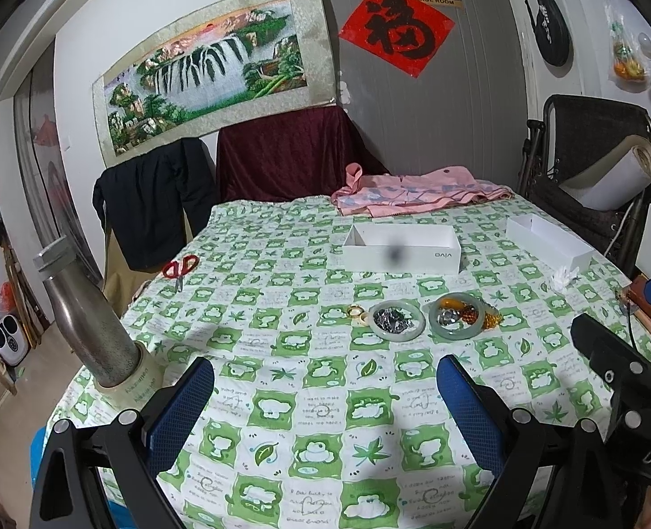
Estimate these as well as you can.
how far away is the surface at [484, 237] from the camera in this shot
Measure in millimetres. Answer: about 492 millimetres
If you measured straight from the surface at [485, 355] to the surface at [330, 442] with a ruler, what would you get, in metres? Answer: about 0.188 metres
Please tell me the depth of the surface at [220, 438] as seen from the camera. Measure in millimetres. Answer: about 210 millimetres
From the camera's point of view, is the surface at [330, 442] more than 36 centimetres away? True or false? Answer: false
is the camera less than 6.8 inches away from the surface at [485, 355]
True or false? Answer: false
